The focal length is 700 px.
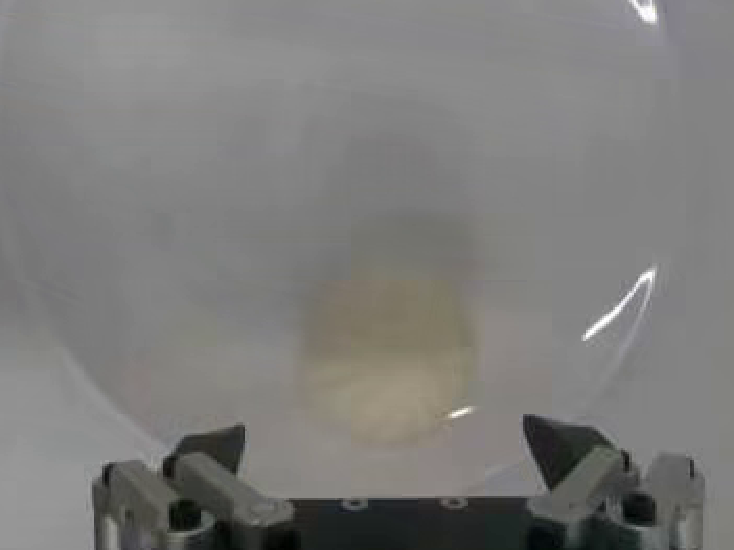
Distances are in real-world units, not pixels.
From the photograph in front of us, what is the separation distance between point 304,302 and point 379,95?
103mm

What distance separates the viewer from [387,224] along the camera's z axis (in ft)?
1.084

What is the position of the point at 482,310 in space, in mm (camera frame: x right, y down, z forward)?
(57, 18, 347)

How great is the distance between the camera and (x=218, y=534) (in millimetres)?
152

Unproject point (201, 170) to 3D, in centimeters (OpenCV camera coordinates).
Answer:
(-7.2, -4.5, 30.0)

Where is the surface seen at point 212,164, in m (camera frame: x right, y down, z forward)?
(-0.068, -0.048, 0.302)

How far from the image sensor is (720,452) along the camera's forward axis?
0.413 metres

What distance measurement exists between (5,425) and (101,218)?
0.095m

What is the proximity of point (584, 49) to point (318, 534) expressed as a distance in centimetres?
28.4

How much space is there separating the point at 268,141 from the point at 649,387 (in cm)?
25.0

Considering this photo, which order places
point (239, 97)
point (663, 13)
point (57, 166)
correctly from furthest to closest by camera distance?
point (663, 13), point (239, 97), point (57, 166)

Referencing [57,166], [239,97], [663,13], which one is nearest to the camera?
[57,166]

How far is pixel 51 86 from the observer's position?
10.43 inches

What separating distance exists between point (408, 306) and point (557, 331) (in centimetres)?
8.2

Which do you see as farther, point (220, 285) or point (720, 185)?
point (720, 185)

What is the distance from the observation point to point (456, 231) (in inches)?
13.45

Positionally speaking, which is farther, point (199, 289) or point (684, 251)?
point (684, 251)

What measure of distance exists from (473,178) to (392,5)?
9.1 centimetres

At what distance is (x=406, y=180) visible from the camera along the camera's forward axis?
0.332 metres

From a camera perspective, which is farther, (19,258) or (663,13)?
(663,13)

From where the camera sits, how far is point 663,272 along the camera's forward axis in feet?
1.229

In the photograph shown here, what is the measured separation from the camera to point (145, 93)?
0.940ft

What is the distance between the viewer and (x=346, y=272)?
326 mm
